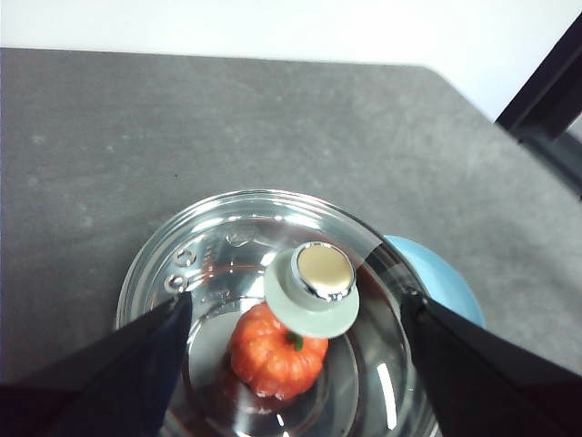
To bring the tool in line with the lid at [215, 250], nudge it left.
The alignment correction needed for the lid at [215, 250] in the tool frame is 3 inches to the left and 3 inches down.
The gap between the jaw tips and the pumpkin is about 8 inches.
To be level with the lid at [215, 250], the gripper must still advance 9 inches.
